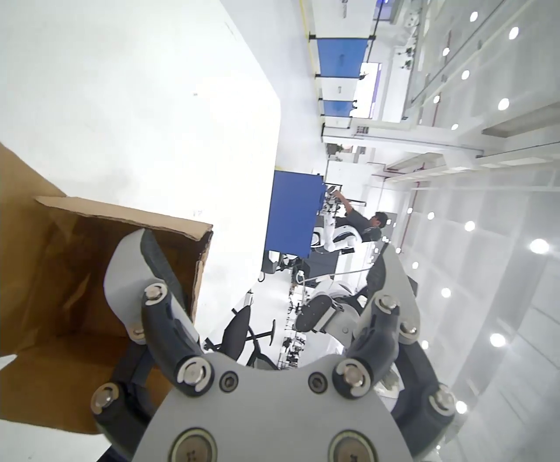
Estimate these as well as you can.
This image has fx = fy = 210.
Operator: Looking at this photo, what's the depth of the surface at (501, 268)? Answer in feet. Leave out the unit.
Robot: 14.4
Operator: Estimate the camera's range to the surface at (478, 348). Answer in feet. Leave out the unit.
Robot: 14.5
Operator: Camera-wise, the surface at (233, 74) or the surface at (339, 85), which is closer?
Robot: surface at (233, 74)
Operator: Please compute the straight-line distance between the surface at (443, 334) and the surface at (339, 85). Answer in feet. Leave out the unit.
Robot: 22.5
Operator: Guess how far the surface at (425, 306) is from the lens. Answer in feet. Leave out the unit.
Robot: 20.4
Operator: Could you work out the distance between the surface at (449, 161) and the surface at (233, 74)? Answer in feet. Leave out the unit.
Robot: 24.0
